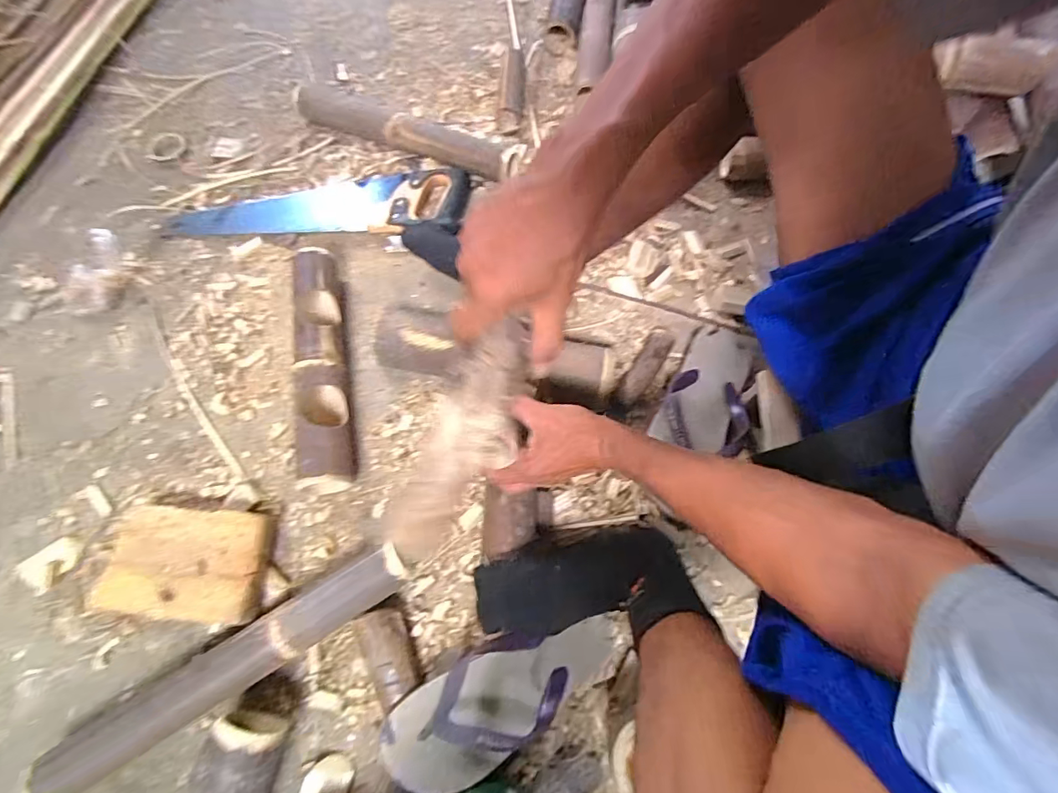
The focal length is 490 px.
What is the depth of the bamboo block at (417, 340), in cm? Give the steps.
Edge pixels: (373, 350), (461, 350)
True span ≈ 11.7 cm
Span in pixels = 461 − 373 = 88 px
Depth = focal length × true span ÷ span in pixels = 490 × 11.7 ÷ 88 = 65.1 cm
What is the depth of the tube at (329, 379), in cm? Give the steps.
Edge pixels: (320, 248), (326, 480)
True span ≈ 29.7 cm
Span in pixels = √((326 − 320)² + (480 − 248)²) = 232 px
Depth = focal length × true span ÷ span in pixels = 490 × 29.7 ÷ 232 = 62.7 cm
